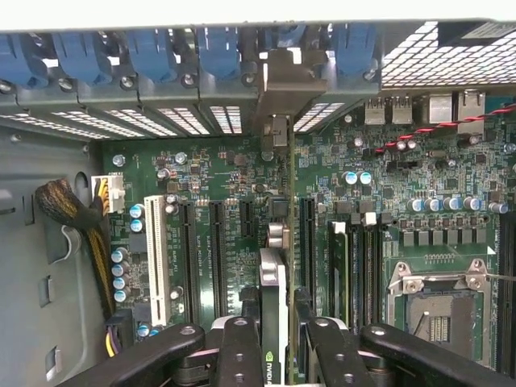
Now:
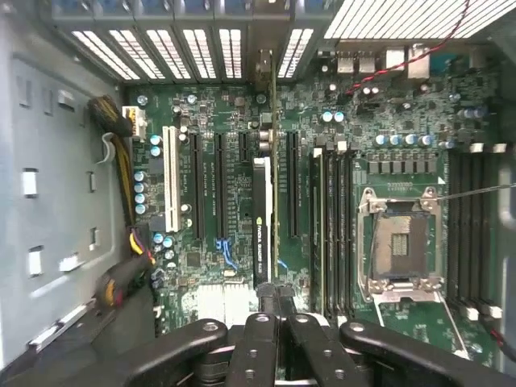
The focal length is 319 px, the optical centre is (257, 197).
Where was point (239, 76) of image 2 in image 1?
[239, 132]
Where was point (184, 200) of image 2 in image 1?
[174, 281]
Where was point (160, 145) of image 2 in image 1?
[142, 218]
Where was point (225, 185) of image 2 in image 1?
[224, 263]
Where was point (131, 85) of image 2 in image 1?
[105, 141]
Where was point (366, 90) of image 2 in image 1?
[400, 146]
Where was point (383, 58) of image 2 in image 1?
[424, 105]
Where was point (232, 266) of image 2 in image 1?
hidden
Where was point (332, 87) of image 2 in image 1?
[358, 142]
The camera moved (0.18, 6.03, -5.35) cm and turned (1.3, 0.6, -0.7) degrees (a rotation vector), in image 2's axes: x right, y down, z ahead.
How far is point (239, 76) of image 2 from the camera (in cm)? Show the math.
In image 1: (239, 132)
Lens distortion: small
Without the rotation = (239, 132) rotated by (-1.3, -0.6, 0.7) degrees = (236, 139)
Parallax in y = 139 - 76 = 63 px
Pixels from centre = 139 - 197 = -58 px
Depth = (focal length * move down - pixels from centre * move ahead) / parallax = (319 * 6.03 - (-58) * (-5.35)) / 63 = (1923.57 - 310.3) / 63 = 1613.27 / 63 = 25.6 cm
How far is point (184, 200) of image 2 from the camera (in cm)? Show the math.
In image 1: (174, 281)
Lens distortion: small
Without the rotation = (174, 281) rotated by (-1.3, -0.6, 0.7) degrees = (169, 288)
Parallax in y = 288 - 200 = 88 px
Pixels from centre = 288 - 197 = 91 px
Depth = (focal length * move down - pixels from centre * move ahead) / parallax = (319 * 6.03 - 91 * (-5.35)) / 88 = (1923.57 - (-486.85)) / 88 = 2410.42 / 88 = 27.4 cm
